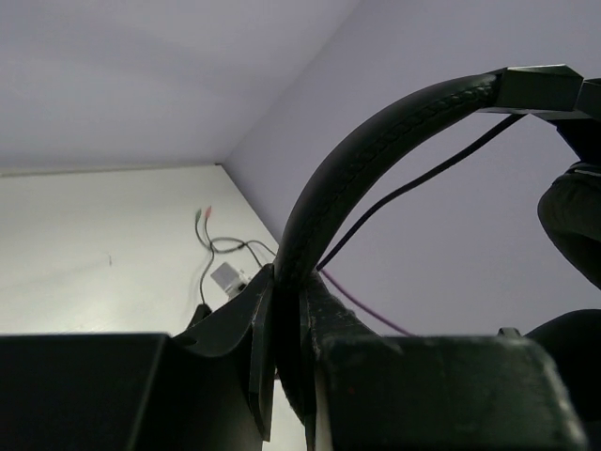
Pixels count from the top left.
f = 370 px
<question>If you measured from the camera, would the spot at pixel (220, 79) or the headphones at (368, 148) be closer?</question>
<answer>the headphones at (368, 148)</answer>
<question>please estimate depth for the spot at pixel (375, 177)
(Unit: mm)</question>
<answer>roughly 109 millimetres</answer>
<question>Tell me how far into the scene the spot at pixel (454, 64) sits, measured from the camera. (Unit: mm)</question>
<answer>roughly 746 millimetres</answer>
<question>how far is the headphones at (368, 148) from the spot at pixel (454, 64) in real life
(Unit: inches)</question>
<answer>roughly 30.3 inches</answer>
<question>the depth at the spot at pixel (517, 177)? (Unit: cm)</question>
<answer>roughly 72.6 centimetres</answer>
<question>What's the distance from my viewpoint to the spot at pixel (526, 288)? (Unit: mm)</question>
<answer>roughly 755 millimetres</answer>
